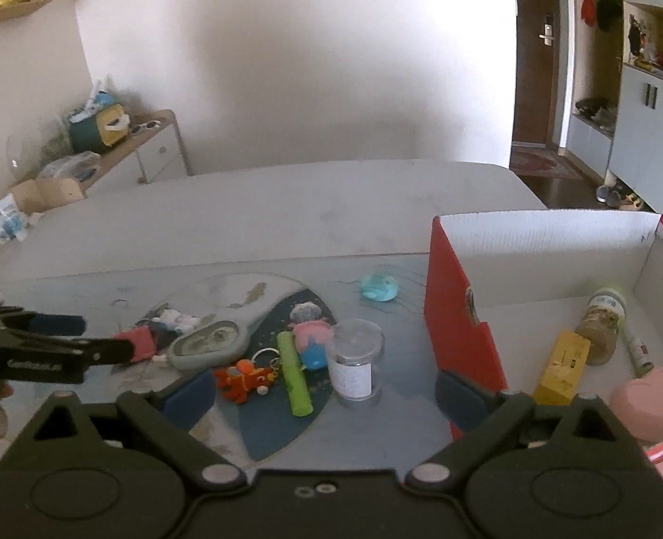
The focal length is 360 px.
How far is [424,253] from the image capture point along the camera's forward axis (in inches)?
16.40

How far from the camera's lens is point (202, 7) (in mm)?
940

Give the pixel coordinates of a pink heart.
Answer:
(646, 404)

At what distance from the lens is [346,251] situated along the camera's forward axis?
436mm

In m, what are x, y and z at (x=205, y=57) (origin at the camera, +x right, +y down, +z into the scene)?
(-0.444, -0.768, 1.064)

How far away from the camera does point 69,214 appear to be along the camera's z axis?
0.684 metres

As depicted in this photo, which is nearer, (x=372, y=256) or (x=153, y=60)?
(x=372, y=256)

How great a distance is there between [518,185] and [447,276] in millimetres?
397

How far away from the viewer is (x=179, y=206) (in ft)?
1.955

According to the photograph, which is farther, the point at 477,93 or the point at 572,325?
the point at 477,93

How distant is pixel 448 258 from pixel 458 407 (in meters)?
0.157

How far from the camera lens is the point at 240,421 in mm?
267

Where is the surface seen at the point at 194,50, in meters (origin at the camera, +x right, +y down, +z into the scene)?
(-0.485, -0.795, 1.044)

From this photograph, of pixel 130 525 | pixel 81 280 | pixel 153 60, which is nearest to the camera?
pixel 130 525

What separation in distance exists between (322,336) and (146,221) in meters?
0.444

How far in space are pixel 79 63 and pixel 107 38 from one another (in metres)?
0.149

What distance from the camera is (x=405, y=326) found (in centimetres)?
33.3

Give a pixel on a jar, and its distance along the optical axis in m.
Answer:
[603, 323], 0.242 m

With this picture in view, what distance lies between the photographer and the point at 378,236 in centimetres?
45.3

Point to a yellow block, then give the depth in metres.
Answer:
(564, 361), 0.234 metres
